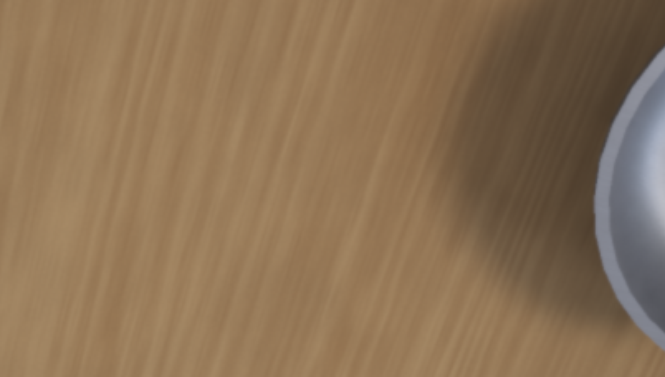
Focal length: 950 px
The image puts the spot at (654, 33) at a depth of 22.3 cm.
The image puts the spot at (349, 199) at a depth of 23.3 cm.
The image puts the spot at (629, 164) at a depth of 22.2 cm.
The image puts the spot at (550, 100) at a depth of 22.7 cm.
The image puts the spot at (139, 253) at a depth of 23.6 cm.
